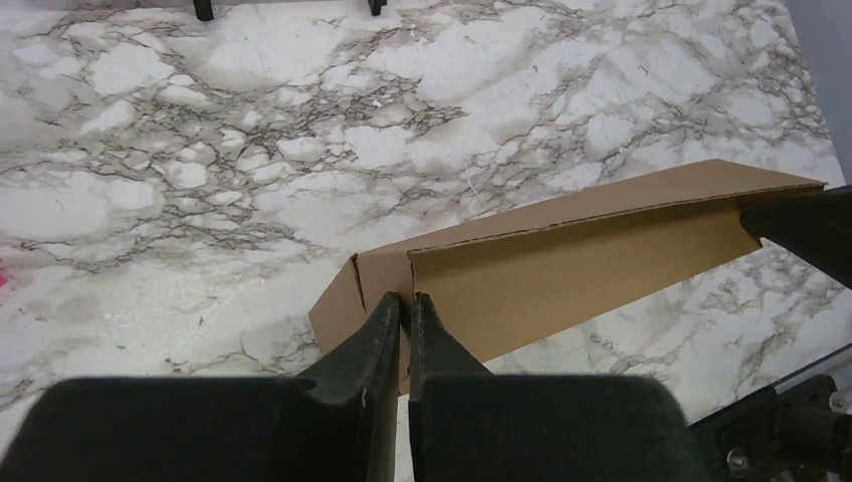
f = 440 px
Sighting down the gripper, is the cardboard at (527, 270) within 4 centimetres of that line? Reply YES or NO. Answer: NO
Advance the TCP 9.4 centimetres along its approach direction: would it remain short of the cardboard? Reply YES or NO. Answer: NO
